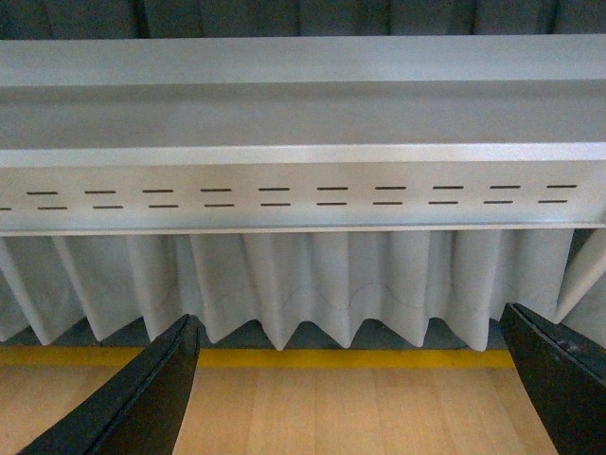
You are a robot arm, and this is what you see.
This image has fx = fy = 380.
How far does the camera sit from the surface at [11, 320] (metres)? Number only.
0.720
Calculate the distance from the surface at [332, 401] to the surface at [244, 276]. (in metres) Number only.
0.299
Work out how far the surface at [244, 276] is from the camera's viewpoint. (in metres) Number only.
0.786
